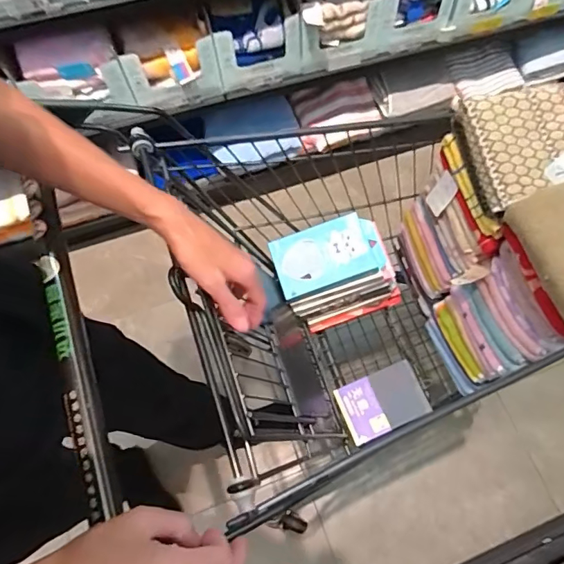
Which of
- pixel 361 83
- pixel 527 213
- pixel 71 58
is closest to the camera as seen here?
pixel 527 213

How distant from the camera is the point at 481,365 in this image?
2.455 ft

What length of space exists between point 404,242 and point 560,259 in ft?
1.328

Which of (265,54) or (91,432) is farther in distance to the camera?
(265,54)

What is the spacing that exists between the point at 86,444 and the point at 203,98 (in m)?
0.971

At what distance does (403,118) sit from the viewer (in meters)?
1.453

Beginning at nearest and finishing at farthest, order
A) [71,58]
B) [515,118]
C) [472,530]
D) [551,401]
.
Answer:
1. [515,118]
2. [71,58]
3. [472,530]
4. [551,401]

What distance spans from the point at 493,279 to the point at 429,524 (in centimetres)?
81.1

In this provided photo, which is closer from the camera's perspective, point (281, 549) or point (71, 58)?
point (71, 58)

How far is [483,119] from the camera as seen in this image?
627 mm

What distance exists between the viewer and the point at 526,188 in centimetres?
60.7

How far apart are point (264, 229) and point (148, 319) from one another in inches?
25.77

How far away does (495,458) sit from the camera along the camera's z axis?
122.5 cm

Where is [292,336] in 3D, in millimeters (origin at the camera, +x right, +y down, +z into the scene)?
(25, 112, 927)

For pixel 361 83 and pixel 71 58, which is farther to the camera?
pixel 361 83

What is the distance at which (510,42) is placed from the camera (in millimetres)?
1516

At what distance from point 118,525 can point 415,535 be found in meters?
1.082

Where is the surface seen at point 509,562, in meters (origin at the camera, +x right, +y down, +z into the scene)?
(0.547, 0.676, 1.015)

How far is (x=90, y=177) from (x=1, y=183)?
1026 mm

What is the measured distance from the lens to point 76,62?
1.038 metres

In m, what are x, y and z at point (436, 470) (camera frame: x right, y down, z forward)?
(0.445, 0.540, 1.246)

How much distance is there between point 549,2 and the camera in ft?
4.243

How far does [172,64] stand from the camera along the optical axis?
109.3 centimetres
